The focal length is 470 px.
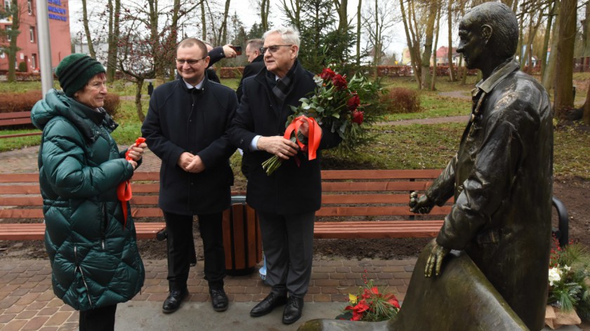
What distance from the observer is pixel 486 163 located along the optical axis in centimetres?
177

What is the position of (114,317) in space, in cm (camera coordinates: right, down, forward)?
(-120, 101, 313)

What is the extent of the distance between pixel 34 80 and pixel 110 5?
2498cm

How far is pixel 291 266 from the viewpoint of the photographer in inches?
155

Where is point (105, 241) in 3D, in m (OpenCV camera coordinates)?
(-1.17, 0.47, 2.90)

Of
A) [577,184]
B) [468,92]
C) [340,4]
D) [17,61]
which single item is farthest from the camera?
[17,61]

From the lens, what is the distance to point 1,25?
40500 mm

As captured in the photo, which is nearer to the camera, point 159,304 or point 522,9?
point 159,304

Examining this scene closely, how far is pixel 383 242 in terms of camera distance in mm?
5668

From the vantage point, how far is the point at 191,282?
15.2 ft

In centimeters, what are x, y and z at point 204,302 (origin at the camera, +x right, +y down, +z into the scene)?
(-81, 122, 421)

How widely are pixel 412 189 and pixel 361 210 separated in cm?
67

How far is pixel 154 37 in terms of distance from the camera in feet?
36.3

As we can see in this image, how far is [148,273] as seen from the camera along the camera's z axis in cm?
486

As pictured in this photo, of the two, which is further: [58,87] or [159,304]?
[58,87]

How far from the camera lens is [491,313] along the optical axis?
1.65 m

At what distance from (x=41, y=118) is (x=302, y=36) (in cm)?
578

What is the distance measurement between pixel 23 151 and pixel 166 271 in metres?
9.27

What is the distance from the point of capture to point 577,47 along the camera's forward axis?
36656mm

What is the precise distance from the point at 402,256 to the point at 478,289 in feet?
12.0

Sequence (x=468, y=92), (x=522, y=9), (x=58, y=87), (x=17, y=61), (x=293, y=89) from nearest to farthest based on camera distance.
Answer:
(x=293, y=89) → (x=522, y=9) → (x=58, y=87) → (x=468, y=92) → (x=17, y=61)

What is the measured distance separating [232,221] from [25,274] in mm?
2235
